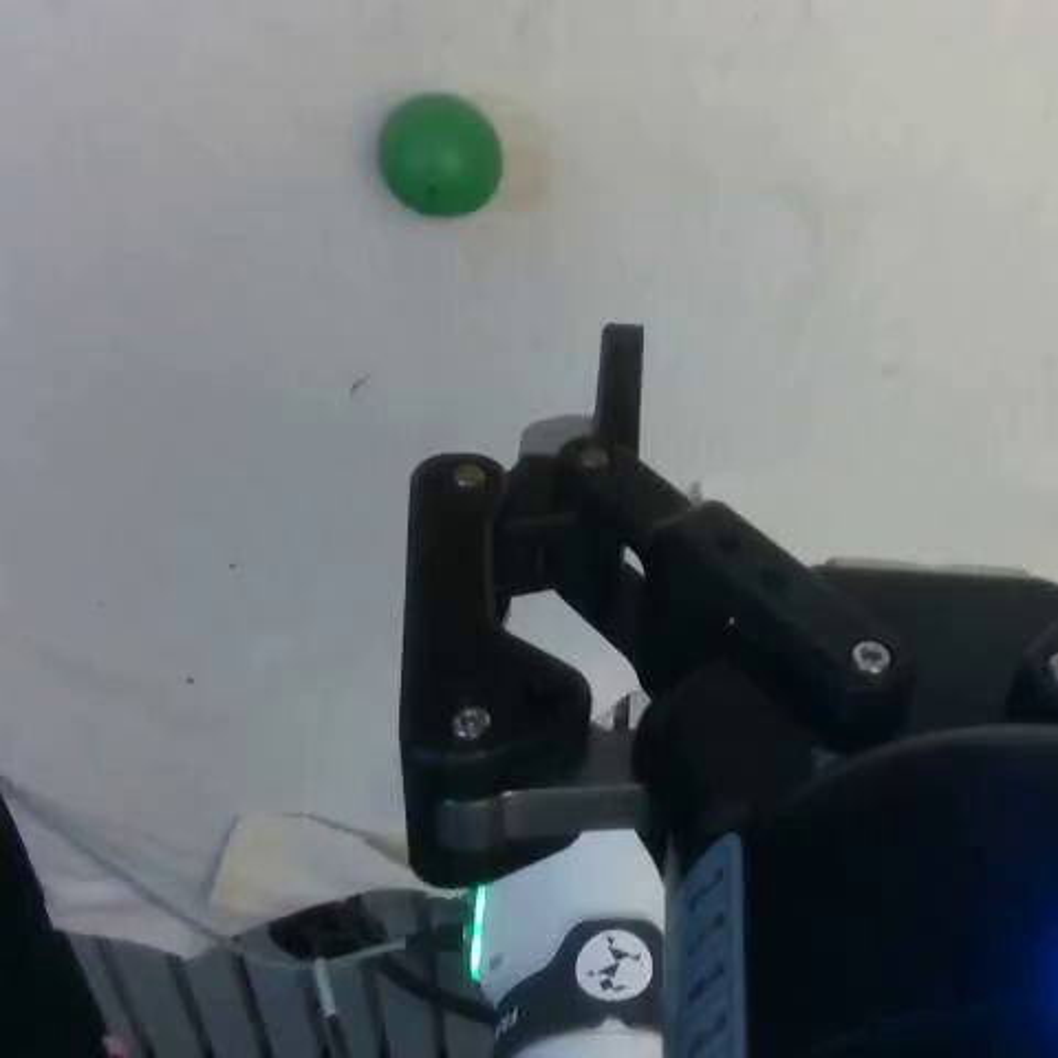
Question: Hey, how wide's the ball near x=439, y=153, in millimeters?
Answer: About 44 mm.

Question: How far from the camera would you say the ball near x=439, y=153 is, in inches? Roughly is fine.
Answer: Estimated at 19 in.

